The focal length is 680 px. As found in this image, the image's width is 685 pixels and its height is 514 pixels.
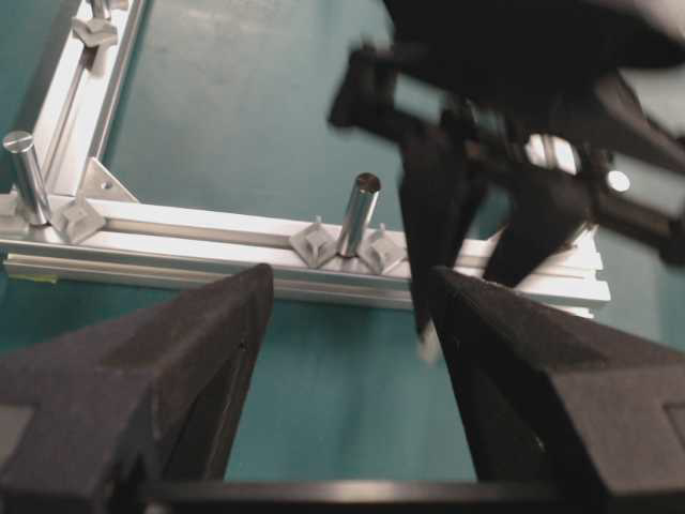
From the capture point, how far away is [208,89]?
42.3 cm

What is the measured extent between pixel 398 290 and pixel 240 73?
7.37 inches

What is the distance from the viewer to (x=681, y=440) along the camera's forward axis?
6.9 centimetres

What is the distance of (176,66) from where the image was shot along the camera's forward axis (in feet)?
1.409

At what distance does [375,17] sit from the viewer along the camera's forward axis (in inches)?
19.41

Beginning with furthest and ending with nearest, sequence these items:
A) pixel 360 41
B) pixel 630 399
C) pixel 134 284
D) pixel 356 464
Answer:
pixel 360 41, pixel 134 284, pixel 356 464, pixel 630 399

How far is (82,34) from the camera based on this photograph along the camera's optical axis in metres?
0.387

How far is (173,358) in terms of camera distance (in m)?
0.085

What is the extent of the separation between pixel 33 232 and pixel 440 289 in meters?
0.236

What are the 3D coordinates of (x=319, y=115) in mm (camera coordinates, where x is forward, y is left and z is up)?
(428, 7, 87)

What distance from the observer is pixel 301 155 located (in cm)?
40.6

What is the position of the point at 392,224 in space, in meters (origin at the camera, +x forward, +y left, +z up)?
(0.389, -0.035, 0.016)

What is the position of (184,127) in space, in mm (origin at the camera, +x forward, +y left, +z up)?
(402, 86, 74)

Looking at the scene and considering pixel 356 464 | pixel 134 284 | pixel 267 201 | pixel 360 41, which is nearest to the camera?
pixel 356 464

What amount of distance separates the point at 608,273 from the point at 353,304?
0.157 meters

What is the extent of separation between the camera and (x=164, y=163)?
0.385 meters

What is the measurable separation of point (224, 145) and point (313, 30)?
0.418ft

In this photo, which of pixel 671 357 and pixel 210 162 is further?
pixel 210 162

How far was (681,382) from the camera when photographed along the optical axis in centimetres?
7.6

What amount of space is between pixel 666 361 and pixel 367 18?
1.472ft

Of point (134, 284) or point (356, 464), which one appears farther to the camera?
point (134, 284)

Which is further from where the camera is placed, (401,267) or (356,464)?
(401,267)

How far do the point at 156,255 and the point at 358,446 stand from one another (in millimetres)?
129
